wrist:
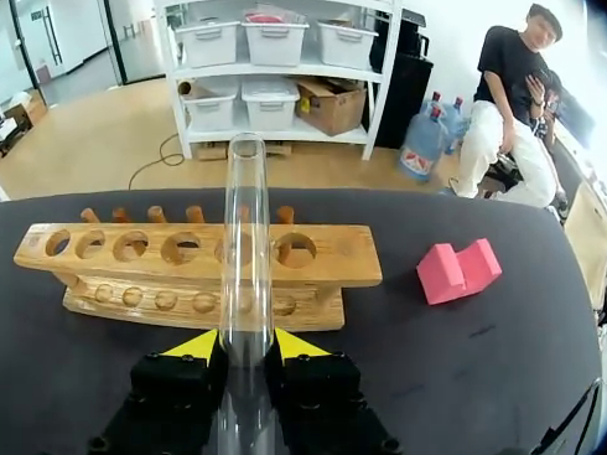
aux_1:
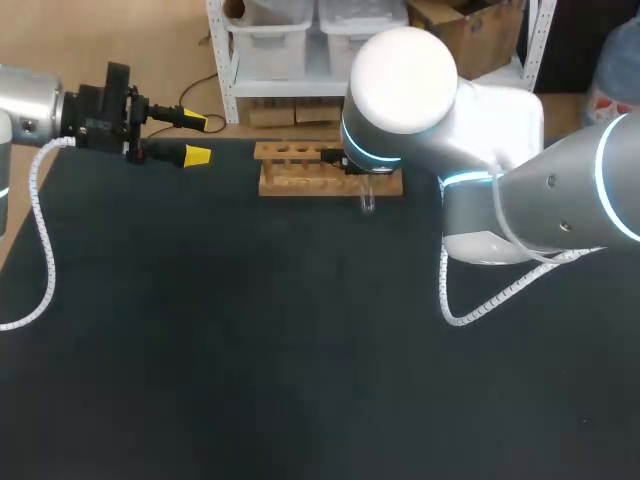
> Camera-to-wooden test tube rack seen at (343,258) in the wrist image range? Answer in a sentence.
Its depth is about 0.133 metres.
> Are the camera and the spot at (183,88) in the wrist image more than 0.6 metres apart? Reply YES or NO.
YES
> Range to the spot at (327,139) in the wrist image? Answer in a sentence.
I'd say 1.482 metres.
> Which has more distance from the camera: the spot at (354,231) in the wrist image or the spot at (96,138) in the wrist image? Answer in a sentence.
It would be the spot at (96,138) in the wrist image.
